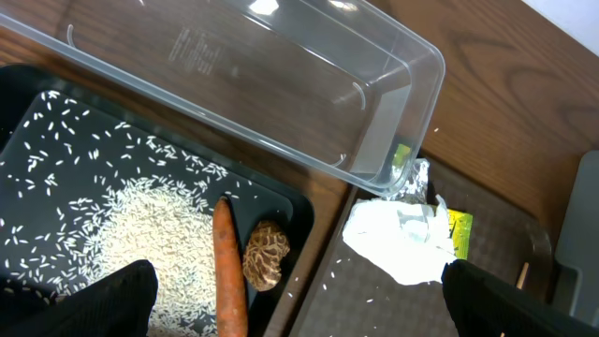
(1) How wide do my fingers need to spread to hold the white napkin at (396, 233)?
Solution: Around 10.7 cm across.
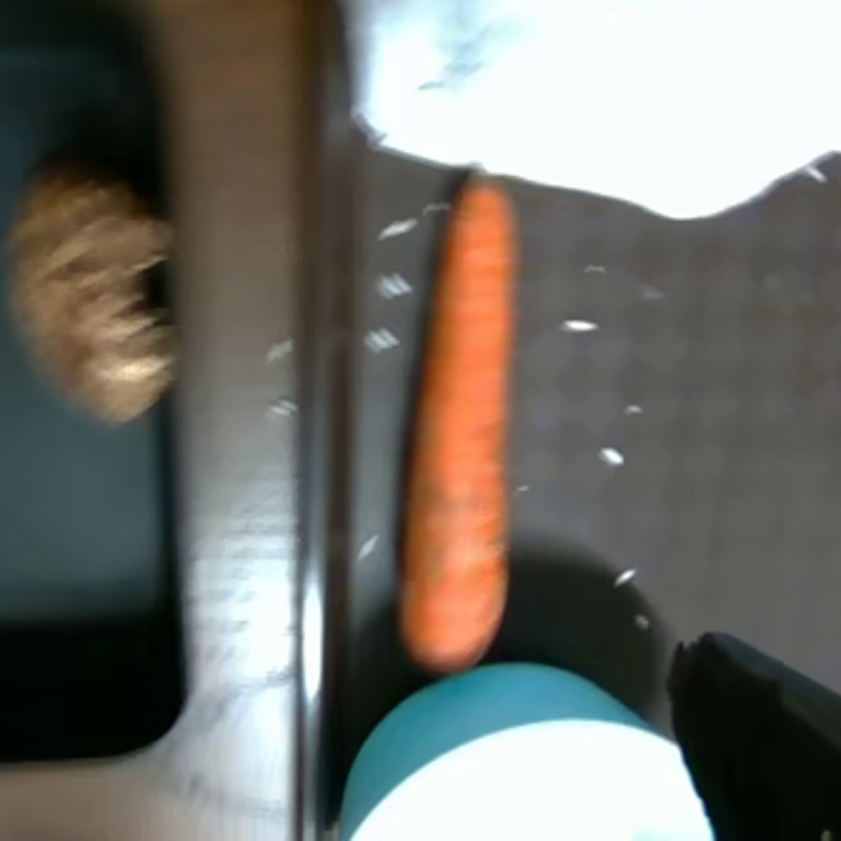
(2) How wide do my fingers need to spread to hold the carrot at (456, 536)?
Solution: Around 2.4 cm across.
